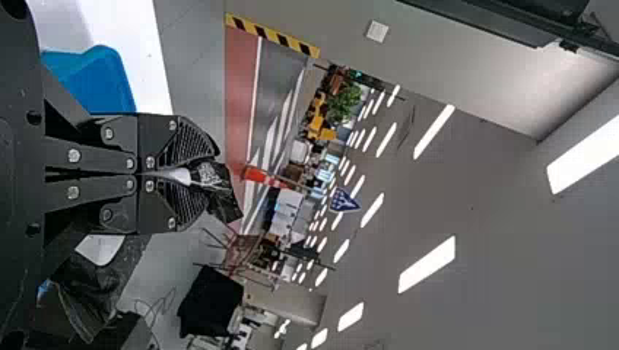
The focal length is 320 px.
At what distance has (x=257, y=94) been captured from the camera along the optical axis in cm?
425.5

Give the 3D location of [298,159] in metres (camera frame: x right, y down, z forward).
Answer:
(-0.357, -0.444, 9.958)

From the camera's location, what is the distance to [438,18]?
6.691 ft

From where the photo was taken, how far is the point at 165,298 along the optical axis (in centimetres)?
360.7

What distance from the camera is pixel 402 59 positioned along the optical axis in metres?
2.316

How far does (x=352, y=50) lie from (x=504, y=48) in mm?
1013

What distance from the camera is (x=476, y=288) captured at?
2562 mm

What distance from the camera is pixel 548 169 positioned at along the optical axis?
2.258 m

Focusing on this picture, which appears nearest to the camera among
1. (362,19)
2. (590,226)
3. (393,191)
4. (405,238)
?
(590,226)

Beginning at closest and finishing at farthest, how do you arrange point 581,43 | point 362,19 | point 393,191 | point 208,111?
point 581,43, point 362,19, point 208,111, point 393,191

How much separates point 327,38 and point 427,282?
2652 mm

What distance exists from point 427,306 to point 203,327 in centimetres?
300.4

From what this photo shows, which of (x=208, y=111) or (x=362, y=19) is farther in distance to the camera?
(x=208, y=111)

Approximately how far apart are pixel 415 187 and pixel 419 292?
178.9 centimetres

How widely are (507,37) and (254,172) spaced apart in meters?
3.932

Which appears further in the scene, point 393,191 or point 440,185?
point 393,191

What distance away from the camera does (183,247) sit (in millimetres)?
3581

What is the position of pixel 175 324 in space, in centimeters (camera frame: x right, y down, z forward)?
(-186.7, 210.7, 437.1)

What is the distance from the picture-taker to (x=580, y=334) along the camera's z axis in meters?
1.631

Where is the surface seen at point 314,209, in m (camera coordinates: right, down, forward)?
(0.152, 1.155, 10.283)

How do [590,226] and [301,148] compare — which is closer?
[590,226]

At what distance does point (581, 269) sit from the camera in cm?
175.4

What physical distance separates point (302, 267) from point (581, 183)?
8.010 metres
